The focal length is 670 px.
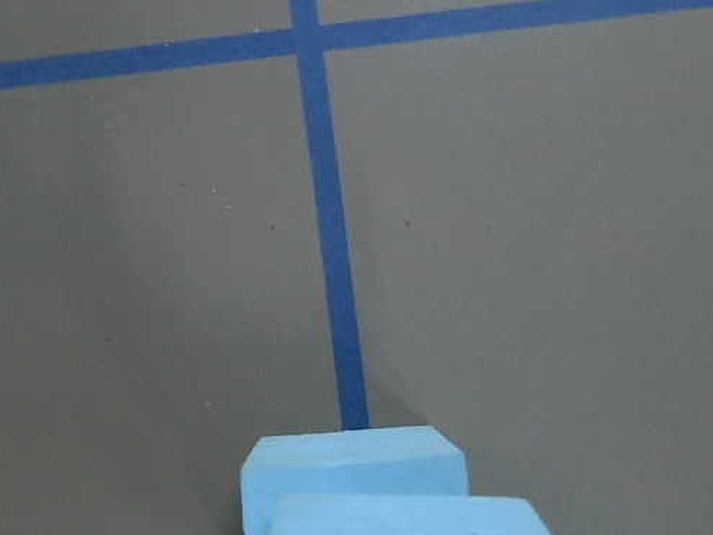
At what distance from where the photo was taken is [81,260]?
24.1 centimetres

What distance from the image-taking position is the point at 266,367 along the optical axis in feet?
0.784

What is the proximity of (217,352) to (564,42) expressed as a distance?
0.172m

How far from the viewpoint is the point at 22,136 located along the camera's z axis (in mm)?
245

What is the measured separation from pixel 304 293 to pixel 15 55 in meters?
0.138

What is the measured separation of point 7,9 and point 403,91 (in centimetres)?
15.0

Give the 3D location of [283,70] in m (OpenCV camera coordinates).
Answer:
(-0.027, -0.073, 0.249)

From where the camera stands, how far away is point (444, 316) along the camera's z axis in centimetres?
24.2

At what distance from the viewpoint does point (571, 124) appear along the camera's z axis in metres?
0.249

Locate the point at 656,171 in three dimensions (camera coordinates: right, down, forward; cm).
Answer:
(11.1, -3.6, 24.8)

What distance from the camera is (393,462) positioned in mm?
179

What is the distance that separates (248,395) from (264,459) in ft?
0.166

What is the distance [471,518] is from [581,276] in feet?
0.410

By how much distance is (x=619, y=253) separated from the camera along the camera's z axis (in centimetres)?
24.5

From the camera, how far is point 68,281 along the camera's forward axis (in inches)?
9.47

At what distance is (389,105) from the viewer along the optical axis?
249 millimetres

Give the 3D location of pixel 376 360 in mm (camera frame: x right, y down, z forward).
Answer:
(7, 34, 240)

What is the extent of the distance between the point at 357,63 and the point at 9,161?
0.133m
